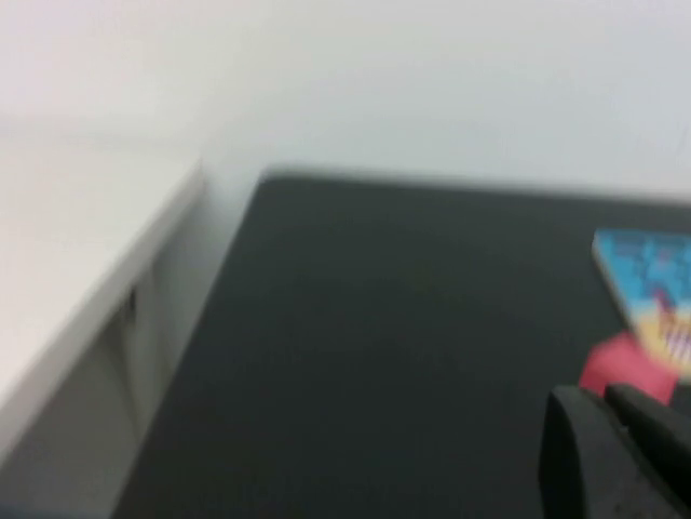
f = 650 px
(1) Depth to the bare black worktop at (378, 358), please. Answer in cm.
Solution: I'd estimate 38.5 centimetres.
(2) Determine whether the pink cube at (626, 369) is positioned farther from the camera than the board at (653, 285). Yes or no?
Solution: no
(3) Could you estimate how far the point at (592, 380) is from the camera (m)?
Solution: Depth: 0.371 metres.
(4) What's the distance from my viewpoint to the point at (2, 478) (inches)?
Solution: Roughly 24.9 inches from the viewpoint.
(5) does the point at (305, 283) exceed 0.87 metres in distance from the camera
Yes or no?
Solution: no
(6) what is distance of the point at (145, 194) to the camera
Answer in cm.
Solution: Somewhere near 55.5 centimetres.
